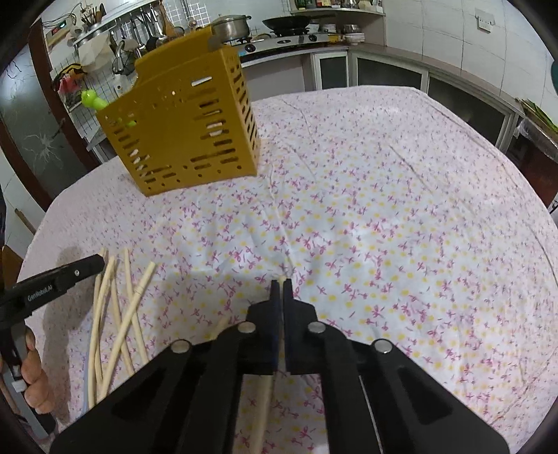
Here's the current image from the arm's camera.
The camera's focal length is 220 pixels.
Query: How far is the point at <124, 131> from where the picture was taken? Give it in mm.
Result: 159 mm
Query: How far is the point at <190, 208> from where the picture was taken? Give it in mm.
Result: 199 mm
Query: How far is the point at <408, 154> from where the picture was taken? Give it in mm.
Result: 194 mm
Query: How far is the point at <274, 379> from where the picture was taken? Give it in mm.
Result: 102 mm
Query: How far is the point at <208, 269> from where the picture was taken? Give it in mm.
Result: 155 mm
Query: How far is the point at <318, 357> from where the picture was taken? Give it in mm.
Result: 67 mm
